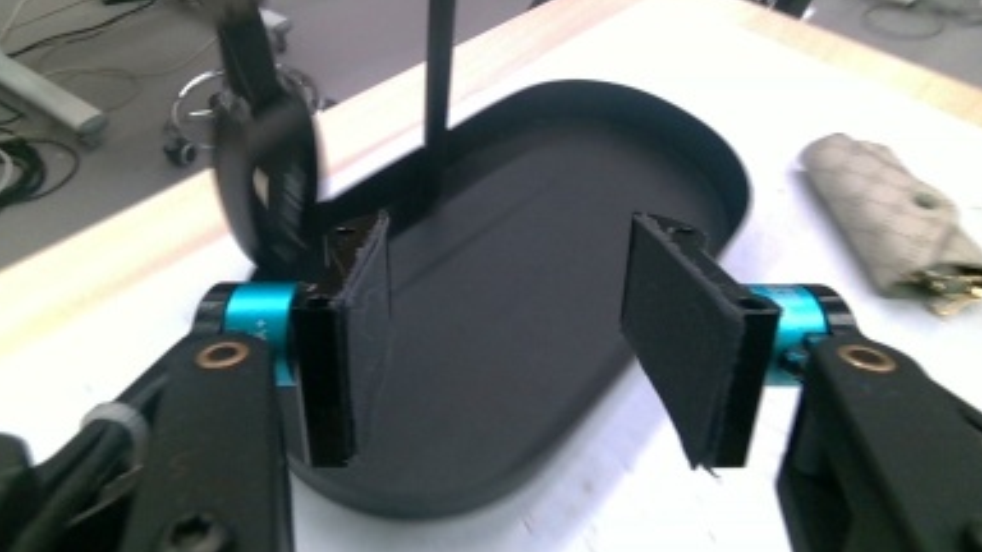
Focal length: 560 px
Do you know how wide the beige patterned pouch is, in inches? 2.3 inches.
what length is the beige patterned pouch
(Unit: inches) 4.6 inches.
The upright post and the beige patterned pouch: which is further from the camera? The beige patterned pouch.
